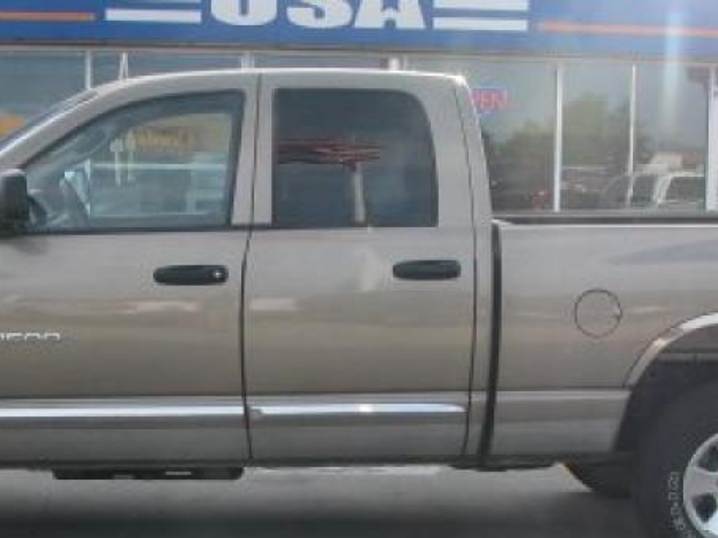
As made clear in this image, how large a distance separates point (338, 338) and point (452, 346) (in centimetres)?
46

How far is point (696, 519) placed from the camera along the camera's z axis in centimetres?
654

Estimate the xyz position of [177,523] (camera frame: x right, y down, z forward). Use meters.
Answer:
(-0.87, 1.22, 7.55)

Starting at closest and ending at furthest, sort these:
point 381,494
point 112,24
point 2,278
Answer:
point 2,278 < point 381,494 < point 112,24

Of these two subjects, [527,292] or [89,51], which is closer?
[527,292]

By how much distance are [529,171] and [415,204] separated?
9.97m

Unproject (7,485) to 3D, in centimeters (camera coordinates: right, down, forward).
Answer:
(-190, 117, 844)

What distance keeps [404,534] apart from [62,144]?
2480 millimetres

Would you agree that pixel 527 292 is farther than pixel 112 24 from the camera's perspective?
No

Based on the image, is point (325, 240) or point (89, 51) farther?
point (89, 51)

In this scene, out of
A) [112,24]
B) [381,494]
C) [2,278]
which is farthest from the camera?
[112,24]

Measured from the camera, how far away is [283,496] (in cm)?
826

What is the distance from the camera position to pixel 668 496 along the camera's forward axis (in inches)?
256

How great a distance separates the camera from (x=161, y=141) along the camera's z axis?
21.3ft

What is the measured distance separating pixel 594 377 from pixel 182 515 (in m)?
2.35

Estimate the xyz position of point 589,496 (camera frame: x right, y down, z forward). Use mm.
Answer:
(1225, 1211, 8465)

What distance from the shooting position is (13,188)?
19.8 feet

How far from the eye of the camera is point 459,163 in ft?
21.4

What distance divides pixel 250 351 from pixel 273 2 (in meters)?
9.28

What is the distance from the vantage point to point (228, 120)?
21.3 feet

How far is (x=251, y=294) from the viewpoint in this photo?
20.5ft

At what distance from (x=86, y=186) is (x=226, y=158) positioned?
0.58 metres

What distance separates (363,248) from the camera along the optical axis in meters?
6.36
